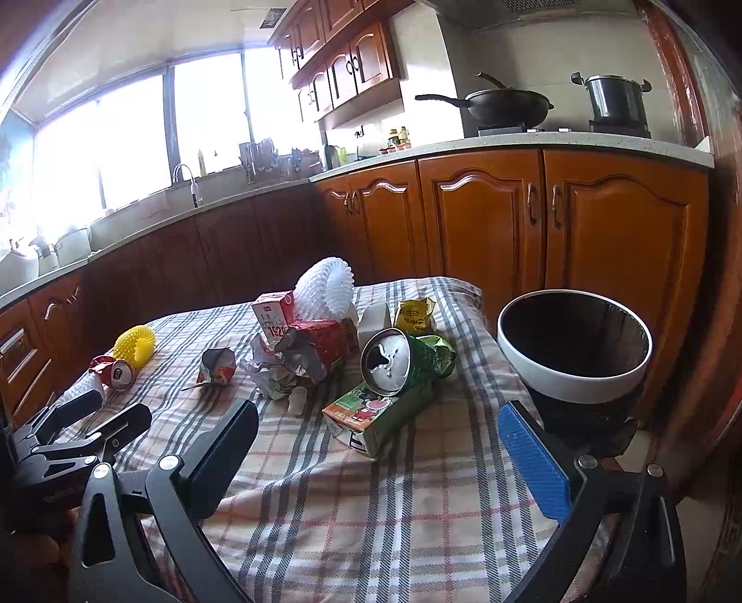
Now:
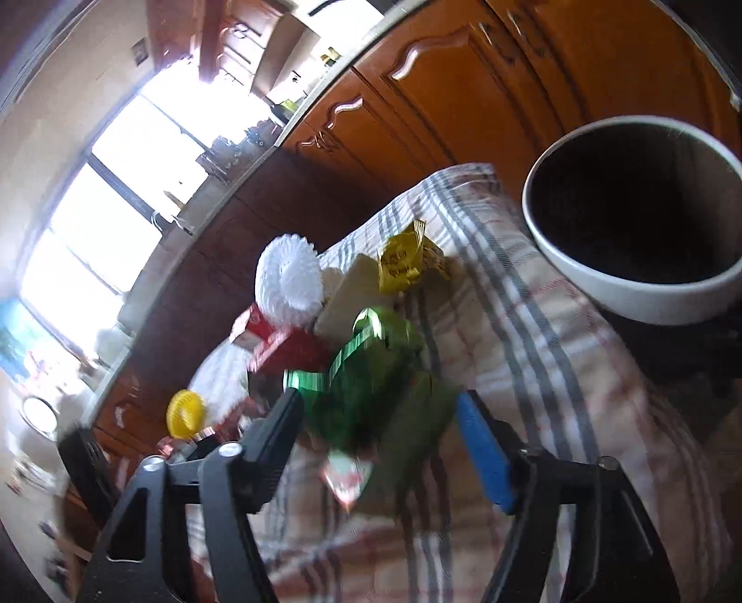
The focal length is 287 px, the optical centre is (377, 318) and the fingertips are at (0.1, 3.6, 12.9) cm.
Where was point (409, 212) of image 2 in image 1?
[415, 292]
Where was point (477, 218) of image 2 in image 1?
[466, 314]
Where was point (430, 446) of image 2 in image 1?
[408, 420]
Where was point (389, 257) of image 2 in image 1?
[406, 311]
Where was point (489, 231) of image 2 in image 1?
[472, 323]
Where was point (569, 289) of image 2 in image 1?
[510, 367]
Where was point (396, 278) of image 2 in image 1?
[407, 324]
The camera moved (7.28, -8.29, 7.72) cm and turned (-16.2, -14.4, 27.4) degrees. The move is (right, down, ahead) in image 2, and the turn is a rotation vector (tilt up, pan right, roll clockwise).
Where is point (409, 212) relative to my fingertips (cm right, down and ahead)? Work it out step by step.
Same point in image 1: (415, 292)
Lens distortion: small
Without the rotation = (415, 292) rotated by (16.2, 14.4, -27.4) degrees = (456, 168)
Disparity in x = 456 − 409 = 47 px
Pixels from centre = 456 − 377 = 79 px
Depth = (focal length × move right − pixels from centre × move ahead) ÷ disparity = (287 × 7.28 − 79 × 7.72) ÷ 47 = (2089.36 − 609.88) ÷ 47 = 1479.48 ÷ 47 = 31.5 cm
Right of the camera ≈ 3.7 cm
Down from the camera ≈ -12.3 cm
From the fingertips = (right, down, depth) − fingertips = (3.7, -12.3, 31.5) − (0.1, 3.6, 12.9) = (3.6, -15.9, 18.6) cm
Between the fingers? no
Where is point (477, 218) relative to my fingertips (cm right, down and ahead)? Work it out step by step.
Same point in image 1: (466, 314)
Lens distortion: too large to triangulate
Depth ≈ 22.0 cm
Right of the camera ≈ 8.4 cm
Down from the camera ≈ -8.4 cm
From the fingertips = (right, down, depth) − fingertips = (8.4, -8.4, 22.0) − (0.1, 3.6, 12.9) = (8.3, -12.0, 9.1) cm
Between the fingers? no
